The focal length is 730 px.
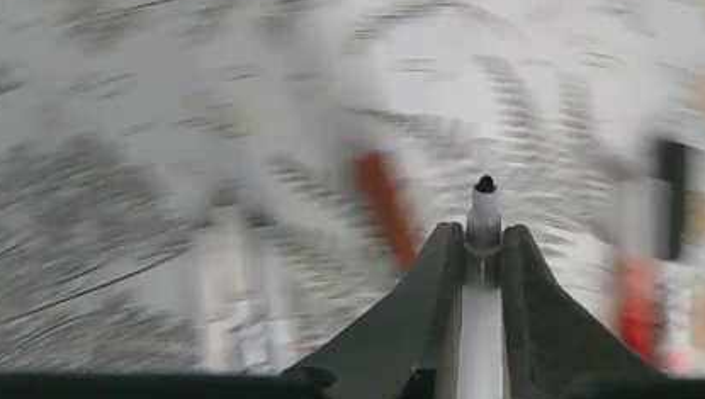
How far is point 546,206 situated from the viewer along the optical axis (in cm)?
23.6

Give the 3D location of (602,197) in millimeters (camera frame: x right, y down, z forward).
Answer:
(83, 0, 235)

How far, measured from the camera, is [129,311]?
9.65 inches

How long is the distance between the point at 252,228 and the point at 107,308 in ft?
0.17

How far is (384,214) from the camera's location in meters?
0.23

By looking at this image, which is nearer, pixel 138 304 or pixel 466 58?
pixel 466 58

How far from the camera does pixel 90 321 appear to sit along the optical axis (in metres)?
0.25

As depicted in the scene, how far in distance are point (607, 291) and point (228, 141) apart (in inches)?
5.27

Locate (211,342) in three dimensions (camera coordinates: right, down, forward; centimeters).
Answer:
(-4.2, 4.4, 24.2)

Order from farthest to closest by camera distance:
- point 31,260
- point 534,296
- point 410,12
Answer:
point 31,260 > point 410,12 > point 534,296

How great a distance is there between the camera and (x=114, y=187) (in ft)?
0.77

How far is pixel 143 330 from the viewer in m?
0.25

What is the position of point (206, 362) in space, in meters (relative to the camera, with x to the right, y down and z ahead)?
(-0.044, 0.051, 0.248)

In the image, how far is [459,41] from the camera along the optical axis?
221 mm

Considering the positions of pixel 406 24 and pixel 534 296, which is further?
pixel 406 24

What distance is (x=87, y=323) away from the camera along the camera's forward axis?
0.25m

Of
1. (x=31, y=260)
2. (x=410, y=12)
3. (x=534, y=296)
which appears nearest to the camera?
(x=534, y=296)

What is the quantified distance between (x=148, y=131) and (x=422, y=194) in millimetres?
84

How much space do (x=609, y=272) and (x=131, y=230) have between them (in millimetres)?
153

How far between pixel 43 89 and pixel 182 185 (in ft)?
0.15

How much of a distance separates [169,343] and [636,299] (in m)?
0.15

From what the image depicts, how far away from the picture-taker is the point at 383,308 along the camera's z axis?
100mm

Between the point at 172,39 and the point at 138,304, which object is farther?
the point at 138,304
